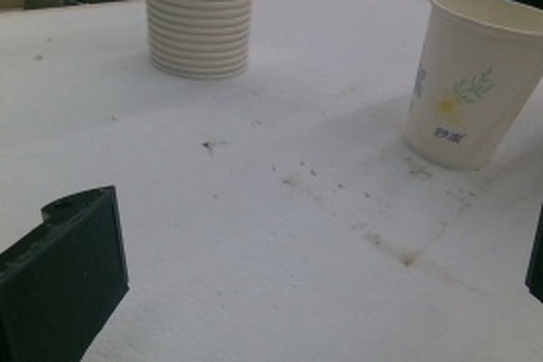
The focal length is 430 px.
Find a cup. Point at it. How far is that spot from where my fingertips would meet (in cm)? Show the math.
Where the fingertips would meet: pixel (326, 222), depth ≈ 11.2 cm
Cup: pixel (494, 40), depth ≈ 19.7 cm
Ahead = object depth - fingertip depth = 19.7 - 11.2 = 8.5 cm
Right of the fingertips ≈ 8.6 cm
Down from the fingertips ≈ -7.9 cm
Total distance = √(ahead² + right² + down²) = √(8.5² + 8.6² + (-7.9)²) = 14.4 cm
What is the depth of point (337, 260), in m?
0.174
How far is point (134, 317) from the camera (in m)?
0.140
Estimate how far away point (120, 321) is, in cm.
13.8
